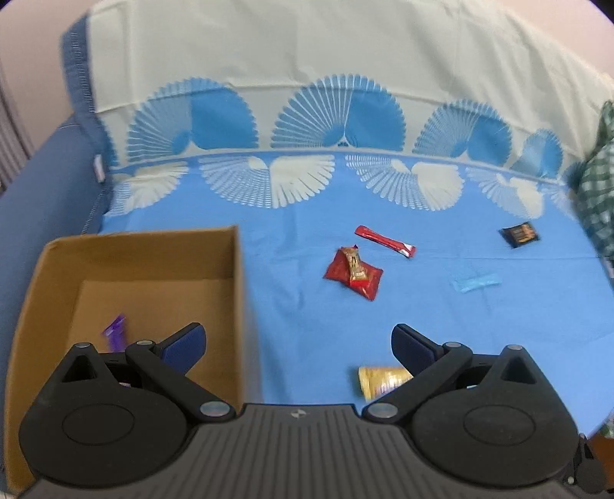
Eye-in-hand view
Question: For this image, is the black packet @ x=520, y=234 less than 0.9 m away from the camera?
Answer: Yes

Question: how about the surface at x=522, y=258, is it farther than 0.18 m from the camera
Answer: Yes

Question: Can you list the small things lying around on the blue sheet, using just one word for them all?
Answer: Packets

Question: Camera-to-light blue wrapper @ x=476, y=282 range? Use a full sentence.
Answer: The estimated depth of the light blue wrapper @ x=476, y=282 from the camera is 0.413 m.

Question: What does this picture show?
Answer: A black two-fingered gripper reaches over a blue patterned bed with an open brown box and several small, colourful packets on it.

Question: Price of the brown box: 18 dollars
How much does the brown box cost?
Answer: 18 dollars

